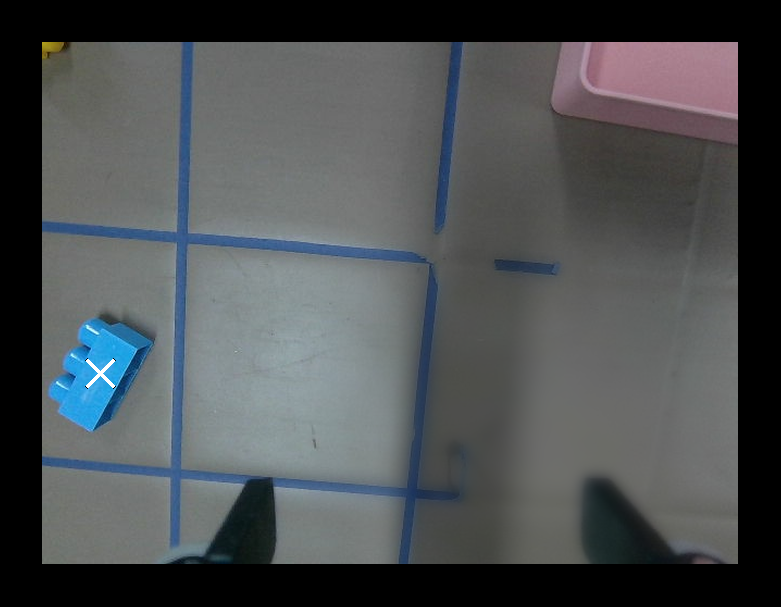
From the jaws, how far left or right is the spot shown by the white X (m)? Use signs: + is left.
0.29
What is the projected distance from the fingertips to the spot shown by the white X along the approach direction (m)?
0.31
